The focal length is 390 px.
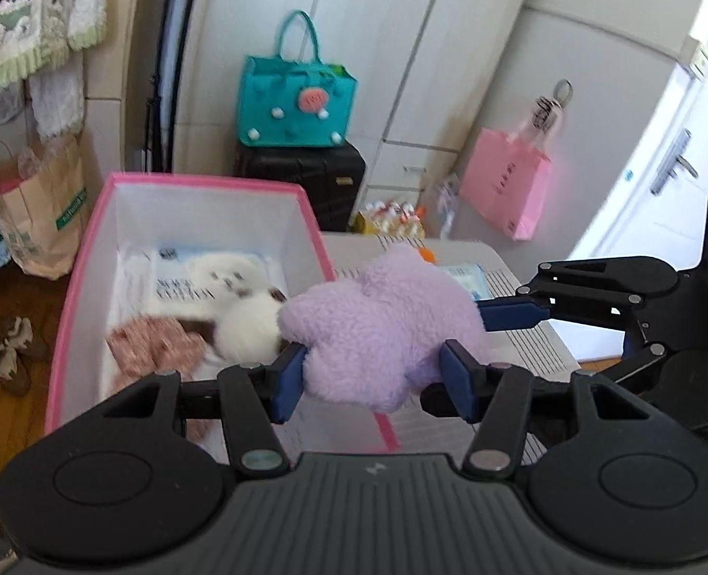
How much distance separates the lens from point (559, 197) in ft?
3.213

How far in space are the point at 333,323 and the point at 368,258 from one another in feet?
1.231

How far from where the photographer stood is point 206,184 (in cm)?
35.6

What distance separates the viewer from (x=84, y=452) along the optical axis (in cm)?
5.3

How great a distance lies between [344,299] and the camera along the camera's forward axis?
0.161 m

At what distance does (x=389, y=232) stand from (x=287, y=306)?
126.0 centimetres

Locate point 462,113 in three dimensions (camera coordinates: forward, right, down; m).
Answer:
(1.262, 0.387, -0.621)

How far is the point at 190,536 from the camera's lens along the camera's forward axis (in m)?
0.042

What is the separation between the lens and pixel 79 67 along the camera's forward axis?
76.0 centimetres

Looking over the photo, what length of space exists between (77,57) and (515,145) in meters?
1.320

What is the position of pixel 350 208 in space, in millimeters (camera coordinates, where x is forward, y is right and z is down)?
(1133, -10, -234)

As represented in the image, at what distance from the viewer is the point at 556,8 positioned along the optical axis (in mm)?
885

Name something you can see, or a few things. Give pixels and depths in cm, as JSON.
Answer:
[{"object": "worktop", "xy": [537, 347], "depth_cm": 48.7}, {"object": "pink box", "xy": [84, 259], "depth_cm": 24.5}, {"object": "white plush", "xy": [238, 304], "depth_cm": 32.1}]

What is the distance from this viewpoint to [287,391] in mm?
119

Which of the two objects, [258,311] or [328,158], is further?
[328,158]

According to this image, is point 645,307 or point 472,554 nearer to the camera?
point 472,554

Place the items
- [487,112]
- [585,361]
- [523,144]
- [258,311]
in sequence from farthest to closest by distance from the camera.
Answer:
[585,361], [487,112], [523,144], [258,311]

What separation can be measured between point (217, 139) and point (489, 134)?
33.28 inches
